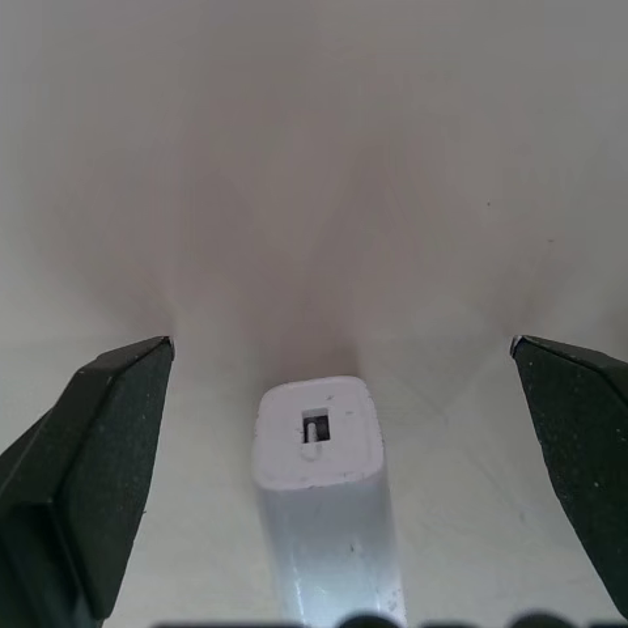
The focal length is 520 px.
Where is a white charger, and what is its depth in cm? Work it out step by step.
Location: (317, 448)
Opposite edges: (262, 515), (389, 498)
Size in the image = sqrt((389 - 262)^2 + (515 - 498)^2) = 128 px
Actual size: about 2.3 cm
Depth = focal length * actual size / size in the image = 520 * 2.3 / 128 = 9.3 cm
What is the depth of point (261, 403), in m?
0.10
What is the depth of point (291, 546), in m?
0.09
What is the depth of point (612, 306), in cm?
10.2
